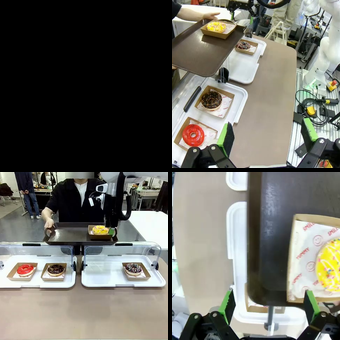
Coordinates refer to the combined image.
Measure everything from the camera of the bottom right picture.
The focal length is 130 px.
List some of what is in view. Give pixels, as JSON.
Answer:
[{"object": "tray", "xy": [269, 235]}]

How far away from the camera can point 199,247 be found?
1.429 feet

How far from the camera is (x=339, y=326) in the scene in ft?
0.242

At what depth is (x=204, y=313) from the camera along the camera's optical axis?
529 mm

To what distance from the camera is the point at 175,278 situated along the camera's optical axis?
0.632 meters

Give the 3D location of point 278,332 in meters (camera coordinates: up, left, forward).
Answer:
(-0.346, -0.099, 0.499)

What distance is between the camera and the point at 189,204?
1.292 feet

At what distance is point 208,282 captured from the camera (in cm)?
47.3

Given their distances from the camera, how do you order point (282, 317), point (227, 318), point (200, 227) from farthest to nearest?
point (282, 317) → point (200, 227) → point (227, 318)

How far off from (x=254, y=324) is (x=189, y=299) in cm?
32.3

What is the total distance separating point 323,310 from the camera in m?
0.103

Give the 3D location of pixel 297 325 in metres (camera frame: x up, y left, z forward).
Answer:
(-0.312, -0.181, 0.486)

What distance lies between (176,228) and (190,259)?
0.136m

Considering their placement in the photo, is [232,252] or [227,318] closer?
[227,318]

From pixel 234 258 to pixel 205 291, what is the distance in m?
0.211

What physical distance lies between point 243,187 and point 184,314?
2118 millimetres

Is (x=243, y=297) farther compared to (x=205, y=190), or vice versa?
(x=243, y=297)

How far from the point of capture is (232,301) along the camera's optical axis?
5.30 inches
